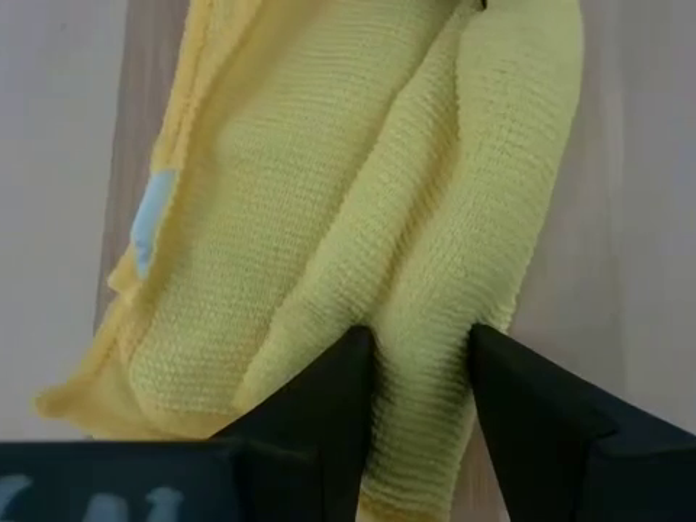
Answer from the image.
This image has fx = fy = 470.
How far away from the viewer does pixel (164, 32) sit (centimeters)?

13.3 cm.

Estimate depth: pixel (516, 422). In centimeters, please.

7.7 cm.

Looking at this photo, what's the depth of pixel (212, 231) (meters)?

0.118 m.

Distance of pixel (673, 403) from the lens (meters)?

0.100 m.

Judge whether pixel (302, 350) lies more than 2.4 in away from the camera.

Yes.

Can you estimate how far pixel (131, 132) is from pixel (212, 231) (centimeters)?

3.9 cm.

